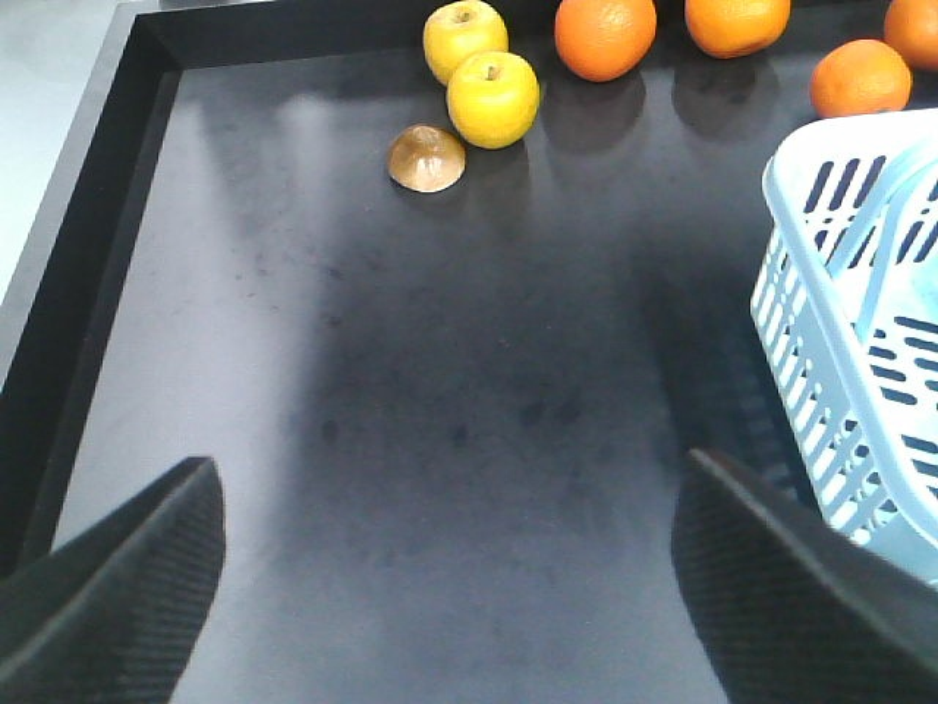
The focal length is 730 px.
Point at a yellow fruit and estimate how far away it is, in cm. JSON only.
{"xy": [493, 91], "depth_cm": 60.7}
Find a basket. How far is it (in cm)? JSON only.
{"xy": [881, 455], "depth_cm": 32.8}
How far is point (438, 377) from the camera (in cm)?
52.3
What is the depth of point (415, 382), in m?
0.521
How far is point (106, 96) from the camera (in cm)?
62.8
